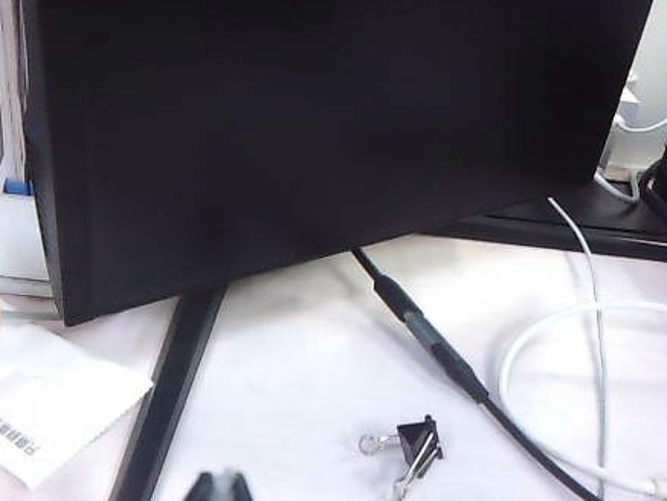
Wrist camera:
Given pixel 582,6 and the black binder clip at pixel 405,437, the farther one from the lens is pixel 582,6.
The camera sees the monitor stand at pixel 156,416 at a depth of 0.32 m.
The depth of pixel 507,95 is 0.39 m.
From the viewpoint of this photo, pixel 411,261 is 0.48 m away.
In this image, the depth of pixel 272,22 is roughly 0.28 m.
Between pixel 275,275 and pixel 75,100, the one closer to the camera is pixel 75,100.
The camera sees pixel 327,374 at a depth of 0.37 m.
